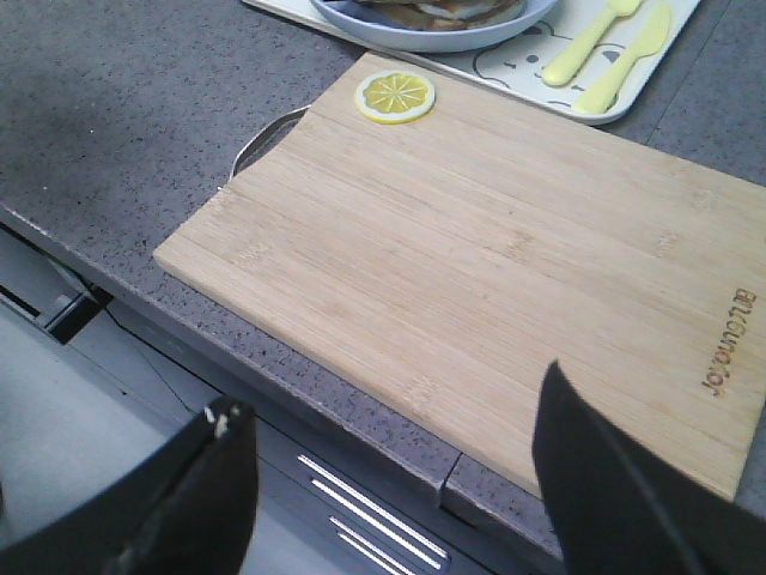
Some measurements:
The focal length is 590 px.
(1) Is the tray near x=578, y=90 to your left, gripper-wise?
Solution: No
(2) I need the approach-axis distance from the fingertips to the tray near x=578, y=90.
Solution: The tray near x=578, y=90: 0.369 m.
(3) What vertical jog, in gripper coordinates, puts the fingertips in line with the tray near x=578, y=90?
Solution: You'd move 0.043 m up.
